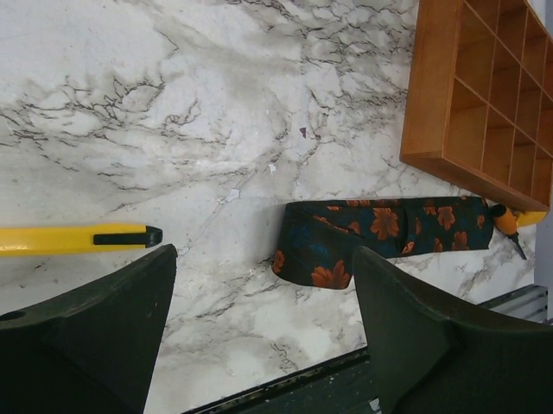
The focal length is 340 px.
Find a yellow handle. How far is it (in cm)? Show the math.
Position in the image: (33, 241)
Edge pixels: (79, 227), (81, 253)
Apparent size = sqrt((81 - 79)^2 + (253 - 227)^2) = 26 px
Physical size: about 1.4 cm
Distance from the camera = focal length * physical size / apparent size = 340 * 1.4 / 26 = 18.3 cm
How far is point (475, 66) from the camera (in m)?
0.41
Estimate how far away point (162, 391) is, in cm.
22.5
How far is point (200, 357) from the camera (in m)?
0.24
